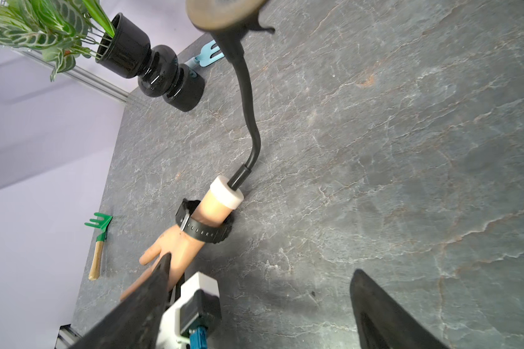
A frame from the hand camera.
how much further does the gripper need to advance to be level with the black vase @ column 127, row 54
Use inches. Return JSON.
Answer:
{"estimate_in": 13.7}
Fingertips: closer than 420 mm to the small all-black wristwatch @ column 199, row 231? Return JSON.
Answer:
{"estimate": true}
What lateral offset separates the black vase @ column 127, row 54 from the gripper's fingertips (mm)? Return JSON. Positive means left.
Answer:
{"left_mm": 233}
